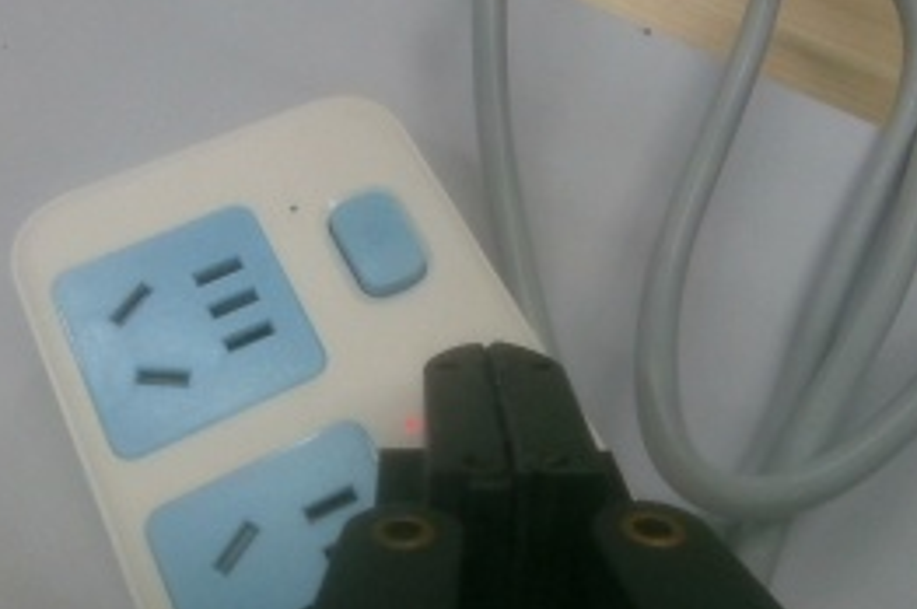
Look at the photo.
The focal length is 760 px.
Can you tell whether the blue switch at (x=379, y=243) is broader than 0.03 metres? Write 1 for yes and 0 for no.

0

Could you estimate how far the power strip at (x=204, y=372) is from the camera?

0.117 metres.

